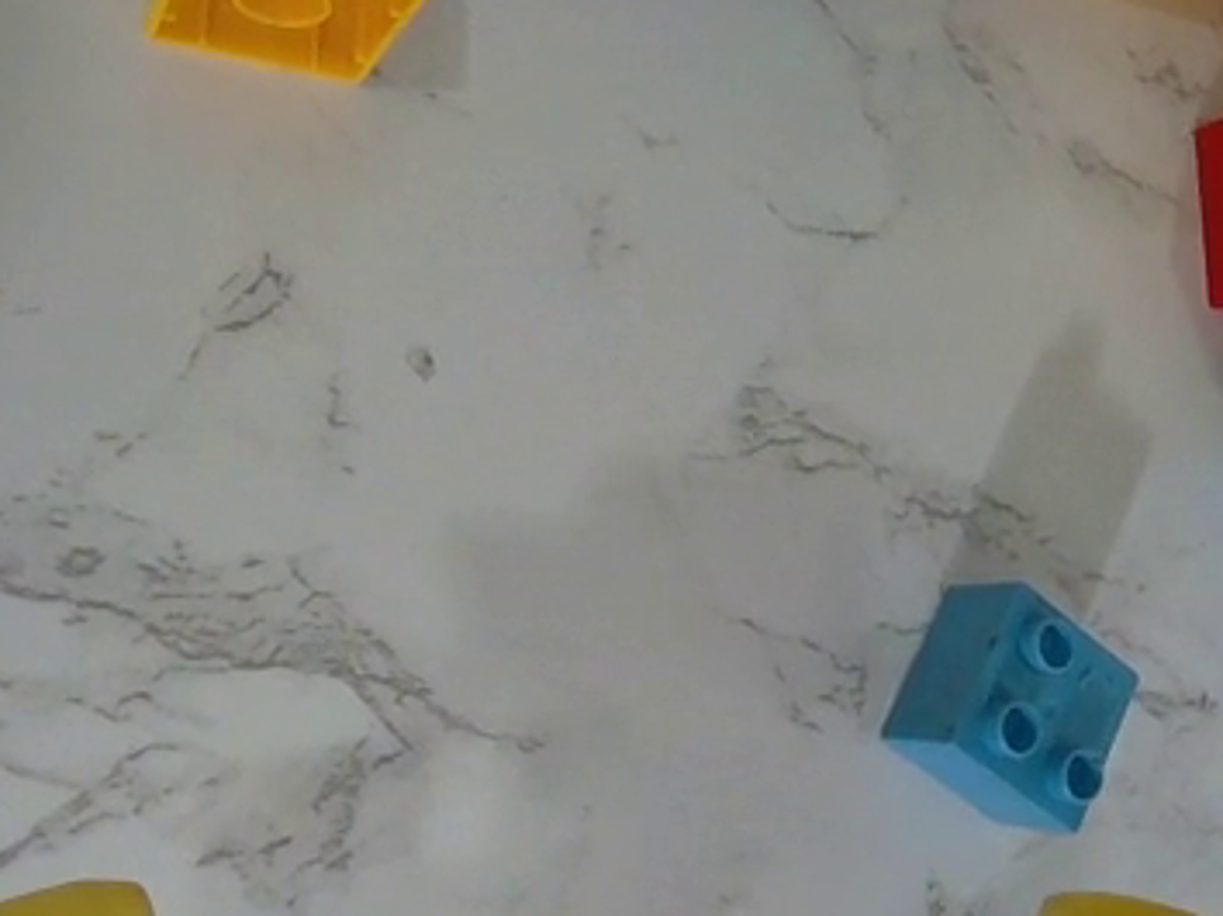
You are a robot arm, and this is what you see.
**Question:** Moving sideways, through which edge could the shorter blue lego at pixel (1013, 699) leave the frame after the shorter trip: left or right?
**Answer:** Right

**Question:** In an upside-down mirrored copy of this picture, flipped only top to bottom, which half holds the shorter blue lego at pixel (1013, 699): right or left?
**Answer:** Right

